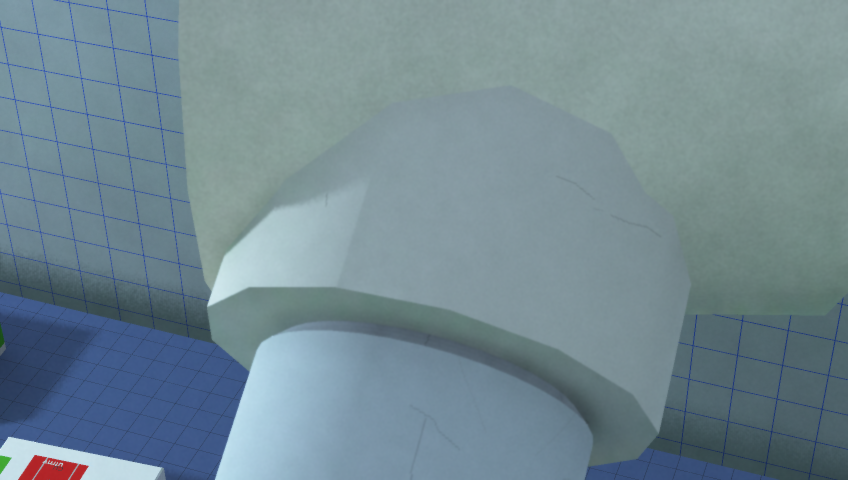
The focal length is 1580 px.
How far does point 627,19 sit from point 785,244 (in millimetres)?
48

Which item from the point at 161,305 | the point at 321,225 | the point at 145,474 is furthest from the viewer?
the point at 161,305

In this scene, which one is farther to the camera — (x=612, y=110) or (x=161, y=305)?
(x=161, y=305)

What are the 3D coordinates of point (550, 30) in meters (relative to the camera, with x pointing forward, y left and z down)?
(0.243, -0.019, -0.032)

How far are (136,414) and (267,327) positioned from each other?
0.646 meters

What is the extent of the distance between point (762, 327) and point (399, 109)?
32.98 inches

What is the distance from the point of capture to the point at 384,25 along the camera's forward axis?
0.800 feet

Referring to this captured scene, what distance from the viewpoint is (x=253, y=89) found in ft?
0.809

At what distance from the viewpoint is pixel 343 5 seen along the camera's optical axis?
244 mm

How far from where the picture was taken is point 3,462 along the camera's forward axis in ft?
2.684

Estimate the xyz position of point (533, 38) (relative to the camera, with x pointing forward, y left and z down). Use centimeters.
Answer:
(24.3, -1.7, -3.1)

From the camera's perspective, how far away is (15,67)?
1151 millimetres

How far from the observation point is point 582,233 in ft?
0.791

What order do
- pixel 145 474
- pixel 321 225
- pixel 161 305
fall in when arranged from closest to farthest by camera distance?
pixel 321 225 < pixel 145 474 < pixel 161 305

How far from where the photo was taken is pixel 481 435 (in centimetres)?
23.7

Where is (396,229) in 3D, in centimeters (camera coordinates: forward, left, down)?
(23.7, 0.4, -0.2)

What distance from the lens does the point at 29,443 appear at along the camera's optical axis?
2.721 feet

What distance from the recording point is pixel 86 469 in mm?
813

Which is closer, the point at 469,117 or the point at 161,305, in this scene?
the point at 469,117

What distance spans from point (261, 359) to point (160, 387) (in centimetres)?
66.5

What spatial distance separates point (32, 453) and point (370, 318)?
0.620 metres

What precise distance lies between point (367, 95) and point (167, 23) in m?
0.858

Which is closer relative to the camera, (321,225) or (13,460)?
(321,225)
